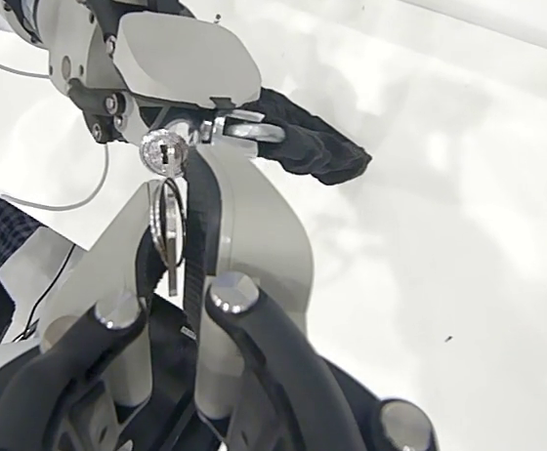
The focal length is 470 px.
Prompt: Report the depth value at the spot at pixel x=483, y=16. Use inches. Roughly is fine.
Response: 14 inches from the camera.

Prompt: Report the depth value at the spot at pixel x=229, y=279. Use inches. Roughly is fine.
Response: 4 inches from the camera.

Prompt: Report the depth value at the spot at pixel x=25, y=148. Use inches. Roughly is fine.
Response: 21 inches from the camera.

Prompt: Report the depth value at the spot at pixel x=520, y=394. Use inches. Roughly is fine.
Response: 16 inches from the camera.

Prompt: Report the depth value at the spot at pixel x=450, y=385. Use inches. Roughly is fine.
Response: 17 inches from the camera.

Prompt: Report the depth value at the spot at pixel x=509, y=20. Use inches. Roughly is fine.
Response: 14 inches from the camera.

